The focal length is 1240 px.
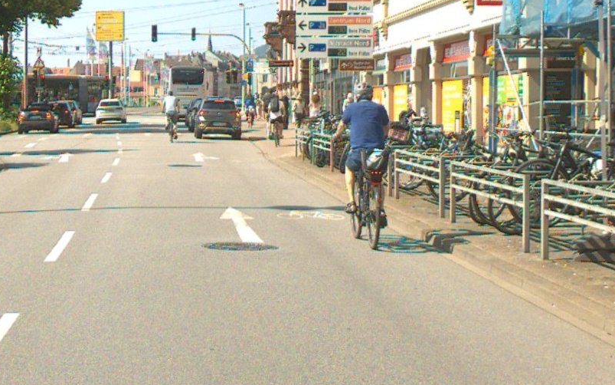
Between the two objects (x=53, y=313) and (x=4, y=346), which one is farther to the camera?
(x=53, y=313)

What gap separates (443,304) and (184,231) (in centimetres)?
569

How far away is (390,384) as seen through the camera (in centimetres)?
718

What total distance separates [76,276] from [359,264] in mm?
2929

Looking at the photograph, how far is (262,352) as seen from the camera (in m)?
7.94

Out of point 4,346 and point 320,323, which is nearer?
point 4,346

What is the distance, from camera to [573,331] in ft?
29.3

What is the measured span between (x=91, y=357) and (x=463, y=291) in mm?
4003

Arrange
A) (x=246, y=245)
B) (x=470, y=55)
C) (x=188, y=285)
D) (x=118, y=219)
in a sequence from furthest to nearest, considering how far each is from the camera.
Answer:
1. (x=470, y=55)
2. (x=118, y=219)
3. (x=246, y=245)
4. (x=188, y=285)

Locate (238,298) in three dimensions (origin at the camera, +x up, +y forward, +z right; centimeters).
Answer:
(-81, 1003, -56)

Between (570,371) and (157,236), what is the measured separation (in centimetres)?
771

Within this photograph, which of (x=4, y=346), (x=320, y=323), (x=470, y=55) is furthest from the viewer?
(x=470, y=55)

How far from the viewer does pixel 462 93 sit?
115ft

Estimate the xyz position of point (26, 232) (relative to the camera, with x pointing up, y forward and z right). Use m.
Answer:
(-0.49, 15.33, -3.52)

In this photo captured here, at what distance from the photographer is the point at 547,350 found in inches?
328

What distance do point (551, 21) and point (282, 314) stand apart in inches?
439

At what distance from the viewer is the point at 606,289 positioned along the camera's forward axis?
1018cm

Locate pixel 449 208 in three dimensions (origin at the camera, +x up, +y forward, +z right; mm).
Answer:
(-196, 17191, 1933)

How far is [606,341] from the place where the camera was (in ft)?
28.3

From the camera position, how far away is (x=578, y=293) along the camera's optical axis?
33.1ft

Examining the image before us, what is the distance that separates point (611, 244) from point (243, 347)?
199 inches

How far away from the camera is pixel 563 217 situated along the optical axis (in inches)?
529

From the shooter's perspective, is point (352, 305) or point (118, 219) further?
point (118, 219)
